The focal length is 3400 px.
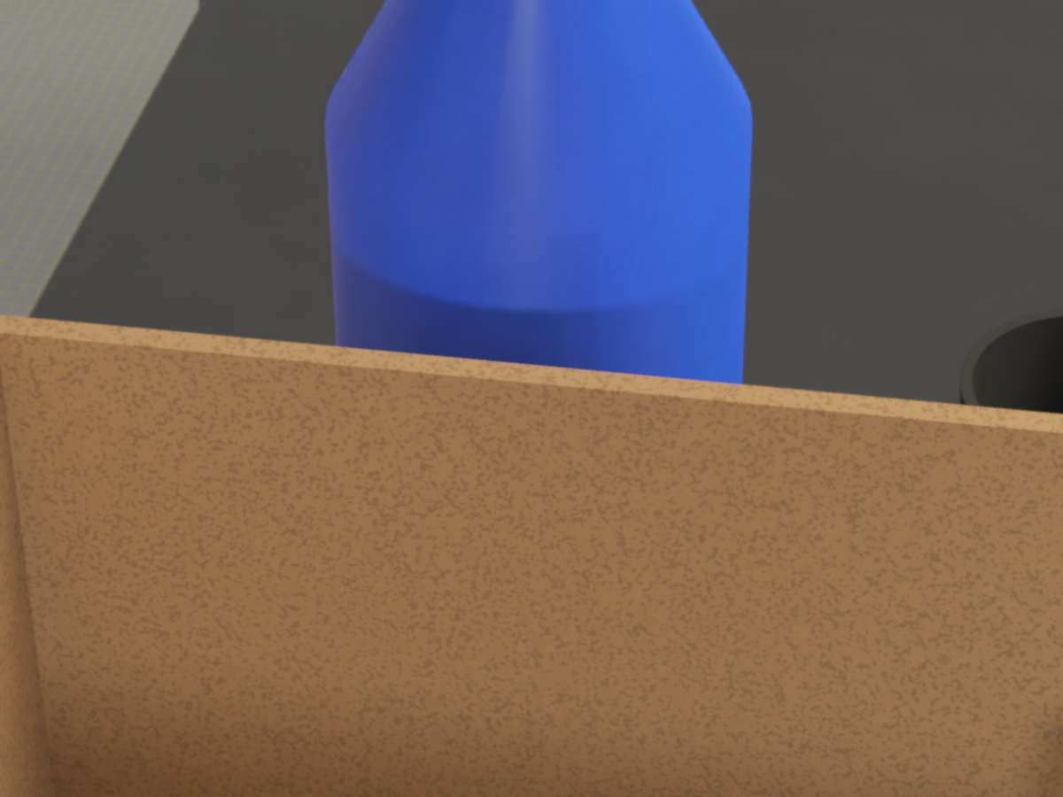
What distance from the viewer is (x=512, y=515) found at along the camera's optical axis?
0.67 m

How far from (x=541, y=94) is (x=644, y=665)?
118 mm

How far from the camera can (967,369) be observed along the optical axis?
0.83 meters

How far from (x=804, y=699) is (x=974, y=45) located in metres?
0.52

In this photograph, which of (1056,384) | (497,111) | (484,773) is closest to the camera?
(497,111)

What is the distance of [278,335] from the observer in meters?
1.03

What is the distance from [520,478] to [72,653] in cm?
11.2

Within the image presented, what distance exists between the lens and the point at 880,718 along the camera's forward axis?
68.6cm

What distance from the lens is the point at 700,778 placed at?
70.5cm

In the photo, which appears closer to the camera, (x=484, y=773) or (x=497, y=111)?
(x=497, y=111)

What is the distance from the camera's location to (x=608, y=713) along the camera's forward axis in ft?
2.29

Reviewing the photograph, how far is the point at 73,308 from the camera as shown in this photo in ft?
3.43

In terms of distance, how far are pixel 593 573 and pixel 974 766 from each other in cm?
8.8

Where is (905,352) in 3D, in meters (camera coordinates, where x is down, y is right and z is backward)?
(-0.014, 0.113, -1.024)

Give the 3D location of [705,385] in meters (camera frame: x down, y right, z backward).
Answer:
(-0.002, 0.033, -0.648)

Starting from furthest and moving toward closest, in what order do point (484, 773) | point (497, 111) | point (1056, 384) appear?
point (1056, 384)
point (484, 773)
point (497, 111)

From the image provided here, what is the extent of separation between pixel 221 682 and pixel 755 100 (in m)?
0.47

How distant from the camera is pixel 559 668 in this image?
692 mm

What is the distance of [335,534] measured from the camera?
68.0 centimetres

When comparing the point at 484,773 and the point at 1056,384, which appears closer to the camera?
the point at 484,773

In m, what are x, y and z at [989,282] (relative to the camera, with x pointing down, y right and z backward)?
(-0.036, 0.142, -1.052)

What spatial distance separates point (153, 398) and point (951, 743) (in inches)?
6.88
